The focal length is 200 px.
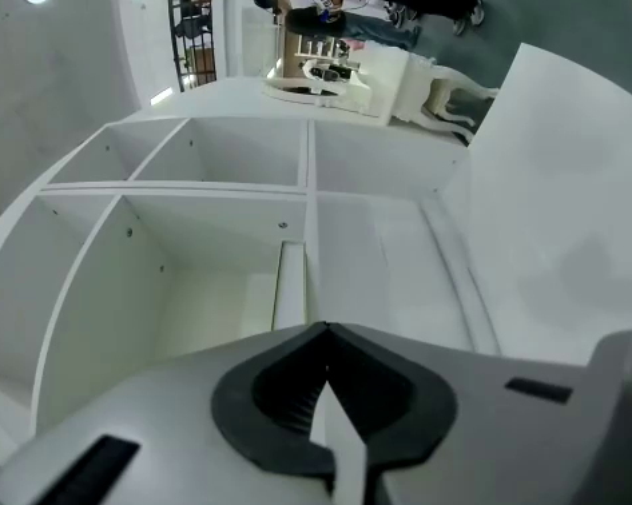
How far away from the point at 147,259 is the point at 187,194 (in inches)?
7.44

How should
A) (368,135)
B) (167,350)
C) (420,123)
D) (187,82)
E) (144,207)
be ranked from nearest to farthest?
(144,207) < (167,350) < (368,135) < (420,123) < (187,82)

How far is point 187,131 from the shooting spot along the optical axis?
0.40 metres

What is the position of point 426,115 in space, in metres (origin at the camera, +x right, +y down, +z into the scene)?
(0.743, -0.898, 1.044)

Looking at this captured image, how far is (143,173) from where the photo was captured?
289mm

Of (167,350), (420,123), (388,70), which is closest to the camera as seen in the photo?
(167,350)

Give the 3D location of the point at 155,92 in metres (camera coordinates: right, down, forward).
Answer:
(-3.491, -3.229, 2.822)

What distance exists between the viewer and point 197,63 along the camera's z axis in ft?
7.87

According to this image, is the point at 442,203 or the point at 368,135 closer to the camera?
the point at 368,135

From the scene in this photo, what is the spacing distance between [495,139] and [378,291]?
54.7 centimetres

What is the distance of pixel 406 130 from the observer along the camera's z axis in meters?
1.06

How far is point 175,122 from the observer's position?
15.76 inches

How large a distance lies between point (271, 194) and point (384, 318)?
0.38 meters

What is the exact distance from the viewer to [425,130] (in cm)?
111.7

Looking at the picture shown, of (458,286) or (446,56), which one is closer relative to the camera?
(458,286)

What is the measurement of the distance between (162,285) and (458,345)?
709 millimetres

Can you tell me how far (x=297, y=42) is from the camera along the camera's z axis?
136.74 inches

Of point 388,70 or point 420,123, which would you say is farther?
point 420,123

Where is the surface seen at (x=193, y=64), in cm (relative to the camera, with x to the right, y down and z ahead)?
(-231.7, -330.5, 240.3)

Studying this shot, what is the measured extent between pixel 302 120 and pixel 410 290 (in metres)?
0.52

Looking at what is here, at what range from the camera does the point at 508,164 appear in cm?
36.9

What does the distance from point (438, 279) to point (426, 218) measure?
0.24 m

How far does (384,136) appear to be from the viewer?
481mm
